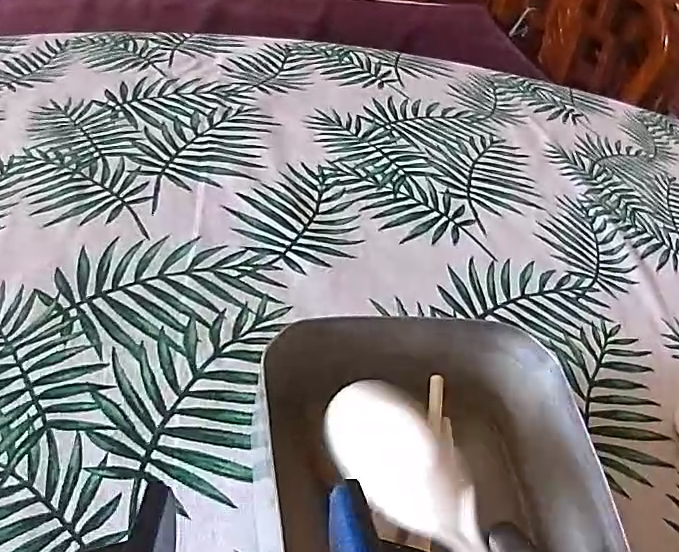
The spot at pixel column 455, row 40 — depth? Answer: It's 102.0 centimeters away.
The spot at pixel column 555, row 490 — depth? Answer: It's 22.9 centimeters away.
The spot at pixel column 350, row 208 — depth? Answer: It's 38.2 centimeters away.
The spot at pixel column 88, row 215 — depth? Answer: It's 33.1 centimeters away.
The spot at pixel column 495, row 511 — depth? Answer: It's 24.1 centimeters away.
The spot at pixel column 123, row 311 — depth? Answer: It's 28.4 centimeters away.
